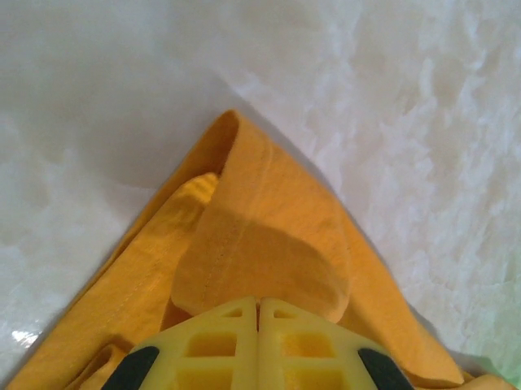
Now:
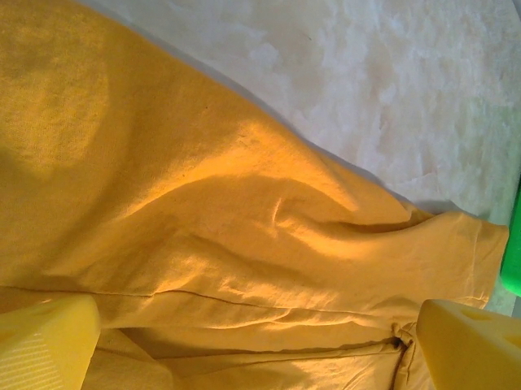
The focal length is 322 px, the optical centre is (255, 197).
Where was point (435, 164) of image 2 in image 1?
[516, 274]
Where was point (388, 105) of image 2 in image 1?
[495, 217]
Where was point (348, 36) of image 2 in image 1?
[482, 158]
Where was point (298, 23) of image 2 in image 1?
[453, 144]
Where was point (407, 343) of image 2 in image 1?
out of view
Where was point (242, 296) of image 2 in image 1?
hidden
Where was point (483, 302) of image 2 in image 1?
out of view
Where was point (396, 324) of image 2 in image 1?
out of view
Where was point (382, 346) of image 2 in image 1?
out of view
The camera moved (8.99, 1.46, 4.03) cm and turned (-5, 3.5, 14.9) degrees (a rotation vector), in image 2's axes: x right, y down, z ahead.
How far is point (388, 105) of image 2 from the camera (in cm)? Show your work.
In image 1: (495, 217)
Lens distortion: small
With the camera's turn undone = (495, 217) rotated by (5, -3.5, -14.9) degrees = (461, 131)
Parallax in x = 461 − 388 = 73 px
Pixels from centre = 461 − 255 = 206 px
Depth = (focal length × move right − pixels from centre × move ahead) / parallax = (322 × 8.99 − 206 × 4.03) / 73 = (2894.78 − 830.18) / 73 = 2064.6 / 73 = 28.3 cm
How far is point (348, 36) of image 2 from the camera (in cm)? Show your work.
In image 1: (482, 158)
Lens distortion: small
With the camera's turn undone = (482, 158) rotated by (5, -3.5, -14.9) degrees = (438, 78)
Parallax in x = 438 − 348 = 90 px
Pixels from centre = 438 − 255 = 183 px
Depth = (focal length × move right − pixels from centre × move ahead) / parallax = (322 × 8.99 − 183 × 4.03) / 90 = (2894.78 − 737.49) / 90 = 2157.29 / 90 = 24.0 cm
